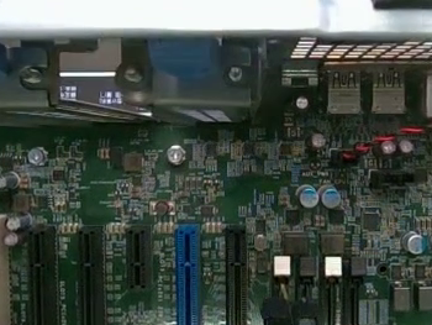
Is the spot at (427, 176) nearer than 40 cm to the camera or not?
A. Yes
B. No
Answer:
A. Yes
Is the spot at (279, 132) nearer than 30 cm to the camera or not?
A. Yes
B. No
Answer:
A. Yes
Is the spot at (324, 76) nearer than 9 cm to the camera or not?
A. No
B. Yes
Answer:
A. No
Is the spot at (168, 58) nearer than 3.5 cm to the camera or not?
A. Yes
B. No
Answer:
B. No
Is the spot at (363, 278) nearer than 30 cm to the camera or not?
A. Yes
B. No
Answer:
A. Yes
Is the spot at (222, 196) nearer than 9 cm to the camera or not?
A. No
B. Yes
Answer:
A. No
How far away does the spot at (225, 193) sit from the point where this was shot?
A. 10 cm
B. 21 cm
Answer:
B. 21 cm
What's the 3D distance the spot at (222, 196) to the spot at (168, 58)?
A. 5 cm
B. 8 cm
C. 13 cm
Answer:
C. 13 cm
